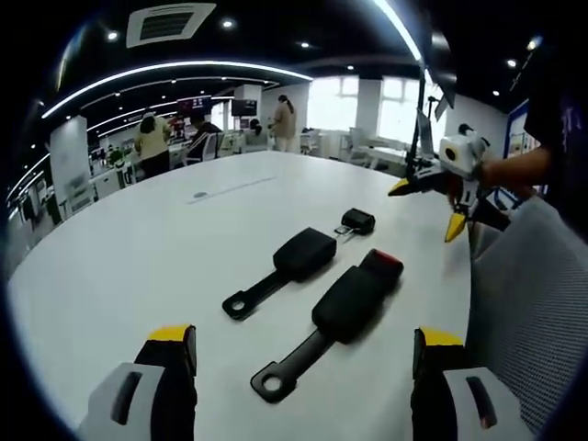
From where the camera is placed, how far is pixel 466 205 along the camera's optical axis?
0.738ft

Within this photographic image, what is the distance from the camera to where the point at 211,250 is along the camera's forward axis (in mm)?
272

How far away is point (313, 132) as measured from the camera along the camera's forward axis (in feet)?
13.62

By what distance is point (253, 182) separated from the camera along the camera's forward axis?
0.54 m

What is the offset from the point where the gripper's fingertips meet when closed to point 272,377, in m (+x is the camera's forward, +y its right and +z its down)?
(0.013, -0.029, 0.060)

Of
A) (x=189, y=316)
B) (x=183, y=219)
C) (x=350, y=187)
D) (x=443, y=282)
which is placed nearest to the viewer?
(x=189, y=316)

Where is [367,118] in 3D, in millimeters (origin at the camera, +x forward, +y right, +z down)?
(3923, 1544, -2785)

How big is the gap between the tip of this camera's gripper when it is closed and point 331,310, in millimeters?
60

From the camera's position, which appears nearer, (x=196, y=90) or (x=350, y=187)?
(x=350, y=187)

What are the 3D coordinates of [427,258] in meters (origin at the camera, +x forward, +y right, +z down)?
(0.273, 0.206, 0.040)

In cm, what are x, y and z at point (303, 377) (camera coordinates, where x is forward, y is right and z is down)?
(13.4, 0.0, 12.2)

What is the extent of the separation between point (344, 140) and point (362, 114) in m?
0.91

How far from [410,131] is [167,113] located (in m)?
7.09

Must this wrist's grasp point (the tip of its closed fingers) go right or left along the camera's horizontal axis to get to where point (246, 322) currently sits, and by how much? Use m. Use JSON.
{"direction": "left", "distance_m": 0.061}

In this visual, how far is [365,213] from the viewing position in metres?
0.34

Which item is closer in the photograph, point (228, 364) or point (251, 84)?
point (228, 364)

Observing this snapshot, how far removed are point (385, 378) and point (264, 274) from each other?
0.18 m

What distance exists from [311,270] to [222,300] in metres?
0.11

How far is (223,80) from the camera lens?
13.818ft

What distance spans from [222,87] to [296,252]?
7.20 meters

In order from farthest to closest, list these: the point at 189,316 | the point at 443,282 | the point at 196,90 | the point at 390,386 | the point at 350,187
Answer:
1. the point at 196,90
2. the point at 350,187
3. the point at 443,282
4. the point at 189,316
5. the point at 390,386

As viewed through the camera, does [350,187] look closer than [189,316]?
No

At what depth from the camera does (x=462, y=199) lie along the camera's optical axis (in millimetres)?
229

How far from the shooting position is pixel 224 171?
658mm

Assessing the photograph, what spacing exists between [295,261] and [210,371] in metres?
0.15

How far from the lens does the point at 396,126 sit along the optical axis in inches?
141.48

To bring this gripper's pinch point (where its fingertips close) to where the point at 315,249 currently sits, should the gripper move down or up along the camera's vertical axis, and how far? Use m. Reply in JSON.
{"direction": "up", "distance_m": 0.040}
